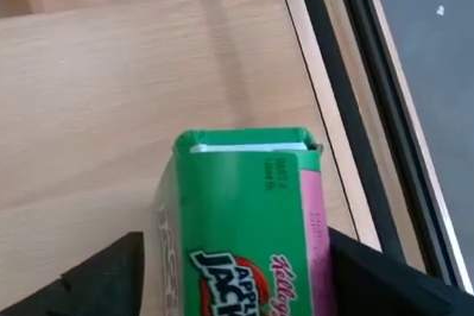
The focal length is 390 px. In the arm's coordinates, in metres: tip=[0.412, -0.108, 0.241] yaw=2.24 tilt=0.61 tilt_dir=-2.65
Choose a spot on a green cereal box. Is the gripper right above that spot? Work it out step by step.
Green cereal box: pixel (250, 314)
Spot straight below the gripper: (232, 241)
Offset right in the picture ≈ -0.002 m
Offset up in the picture ≈ -0.017 m
Picture right, in the arm's axes = (cos(yaw), sin(yaw)) = (cos(2.24), sin(2.24)) = (-0.620, 0.784)
Picture up, in the arm's axes = (-sin(yaw), cos(yaw)) = (-0.784, -0.620)
Move = offset right × picture right + offset up × picture up = -0.002 × (-0.620, 0.784) + (-0.017) × (-0.784, -0.620) = (0.015, 0.009) m
Goal = tip + move = (0.412, -0.108) + (0.015, 0.009) = (0.427, -0.099) m
Distance to move = √(0.015² + 0.009²) = 0.017 m
Lined up (within 0.02 m)? 0.017 < 0.02, so yes
